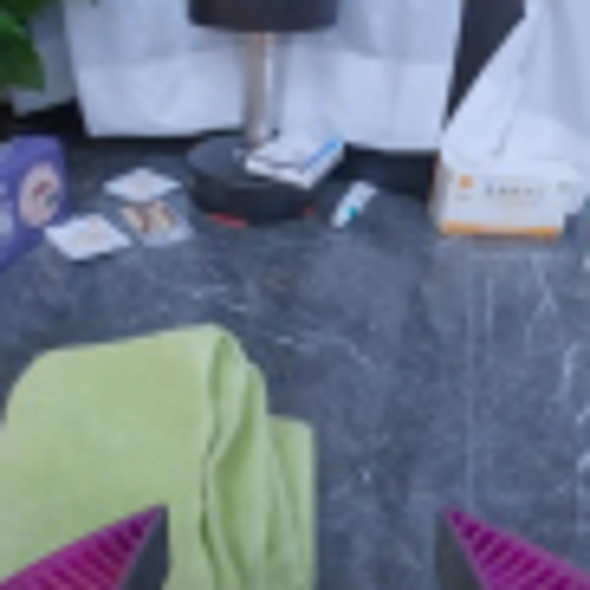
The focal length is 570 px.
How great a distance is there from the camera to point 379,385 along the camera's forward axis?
1.437 ft

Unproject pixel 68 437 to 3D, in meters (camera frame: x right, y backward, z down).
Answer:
(-0.127, -0.294, 0.079)

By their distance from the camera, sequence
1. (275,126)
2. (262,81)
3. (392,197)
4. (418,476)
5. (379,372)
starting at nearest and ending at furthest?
(418,476) < (379,372) < (262,81) < (275,126) < (392,197)

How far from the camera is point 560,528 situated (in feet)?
1.079

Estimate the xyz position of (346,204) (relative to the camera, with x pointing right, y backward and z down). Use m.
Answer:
(0.062, -0.672, -0.109)

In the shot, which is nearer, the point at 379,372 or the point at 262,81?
the point at 379,372

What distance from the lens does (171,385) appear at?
0.306 m

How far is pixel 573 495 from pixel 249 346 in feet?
0.919

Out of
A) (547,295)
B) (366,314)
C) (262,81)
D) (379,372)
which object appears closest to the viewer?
(379,372)

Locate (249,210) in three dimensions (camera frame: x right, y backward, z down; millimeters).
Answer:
(-50, -617, -93)

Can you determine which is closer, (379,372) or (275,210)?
(379,372)

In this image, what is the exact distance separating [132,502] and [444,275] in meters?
0.401

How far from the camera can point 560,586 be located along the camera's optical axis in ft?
0.335

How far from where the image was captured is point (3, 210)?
0.515 meters

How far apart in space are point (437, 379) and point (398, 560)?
17.0 cm

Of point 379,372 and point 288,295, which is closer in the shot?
point 379,372

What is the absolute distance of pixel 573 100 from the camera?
0.603 metres

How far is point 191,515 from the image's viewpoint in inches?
10.78

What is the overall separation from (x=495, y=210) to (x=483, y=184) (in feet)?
0.123

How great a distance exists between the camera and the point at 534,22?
56.8 centimetres

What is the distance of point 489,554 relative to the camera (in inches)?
4.81

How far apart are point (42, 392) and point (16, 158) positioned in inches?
12.96

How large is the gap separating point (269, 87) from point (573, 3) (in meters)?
0.373
